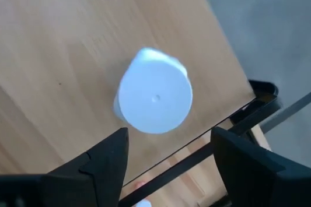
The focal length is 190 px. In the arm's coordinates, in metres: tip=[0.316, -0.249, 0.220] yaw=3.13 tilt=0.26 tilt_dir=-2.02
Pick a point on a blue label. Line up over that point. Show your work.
Blue label: at (154, 99)
Spot straight below the gripper: (157, 112)
Gap right in the picture ≈ -0.012 m
Gap up in the picture ≈ 0.021 m
Picture right, in the arm's axes = (cos(yaw), sin(yaw)) = (cos(3.13), sin(3.13)) = (-1.000, 0.012)
Picture up, in the arm's axes = (-sin(yaw), cos(yaw)) = (-0.012, -1.000)
Move = gap right * picture right + gap up * picture up = -0.012 * (-1.000, 0.012) + 0.021 * (-0.012, -1.000) = (0.012, -0.021) m
Goal = tip + move = (0.316, -0.249) + (0.012, -0.021) = (0.328, -0.270) m
Length of the move = sqrt(0.012^2 + (-0.021)^2) = 0.024 m
Lined up to begin with (within 0.02 m)? 0.024 >= 0.02, so no
